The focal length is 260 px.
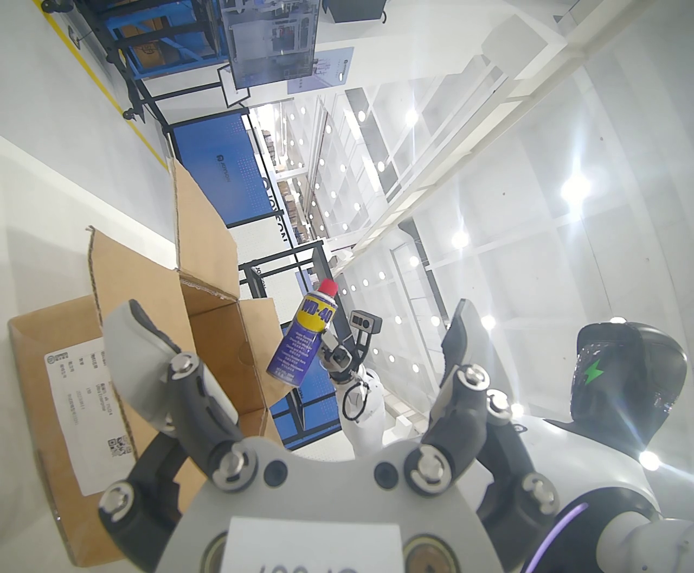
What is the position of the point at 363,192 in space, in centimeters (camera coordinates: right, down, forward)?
(76.4, -234.9, 619.1)

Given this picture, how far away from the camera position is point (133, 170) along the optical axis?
80.57 inches

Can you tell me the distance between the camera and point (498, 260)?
16.042ft

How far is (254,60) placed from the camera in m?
2.120

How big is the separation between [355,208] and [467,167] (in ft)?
8.517

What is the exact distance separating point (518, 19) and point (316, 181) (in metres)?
4.506

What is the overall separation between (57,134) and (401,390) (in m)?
7.548

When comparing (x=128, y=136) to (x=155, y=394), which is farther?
(x=128, y=136)

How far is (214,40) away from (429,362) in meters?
6.823

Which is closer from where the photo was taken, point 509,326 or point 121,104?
point 121,104

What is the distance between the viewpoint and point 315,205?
641.3 centimetres

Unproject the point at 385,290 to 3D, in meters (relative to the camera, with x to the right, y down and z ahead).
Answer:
(1.470, -0.016, 7.070)

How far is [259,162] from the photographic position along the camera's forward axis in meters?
3.286

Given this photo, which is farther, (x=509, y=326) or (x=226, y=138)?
(x=509, y=326)

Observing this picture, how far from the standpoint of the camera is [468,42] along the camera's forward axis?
10.580ft

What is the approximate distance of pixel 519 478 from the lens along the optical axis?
0.063m

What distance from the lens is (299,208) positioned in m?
6.204
